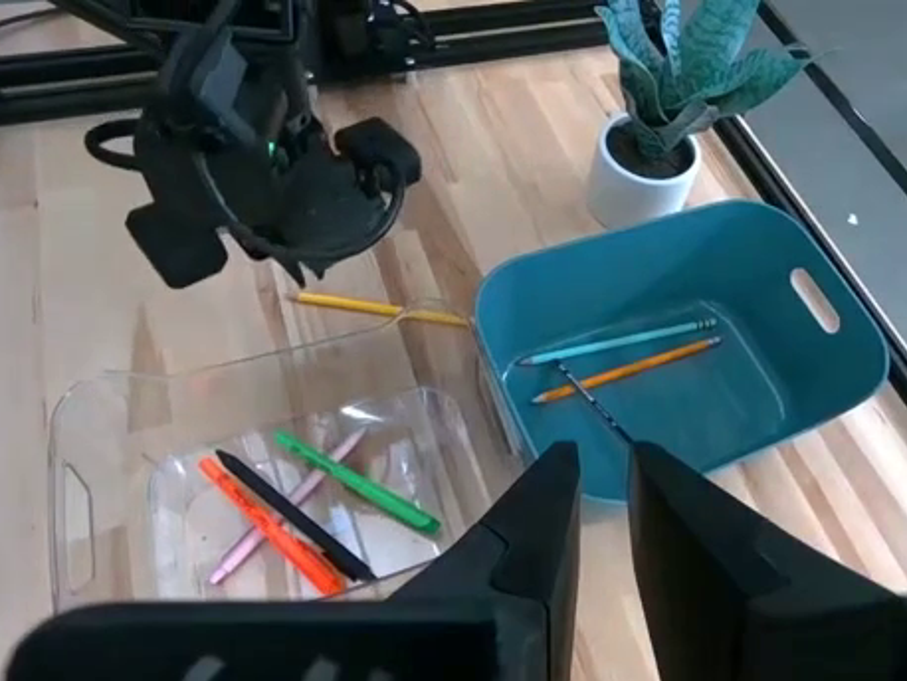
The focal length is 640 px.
Operator here: in the gripper camera, should I jog up or down to aim at the pens at (302,509)? Answer: Down.
In the photo, does the pens at (302,509) appear to the left of the hand? Return a boolean. Answer: True
Along the approach direction, how far is the pens at (302,509) past the fingertips? Answer: 11.8 inches.
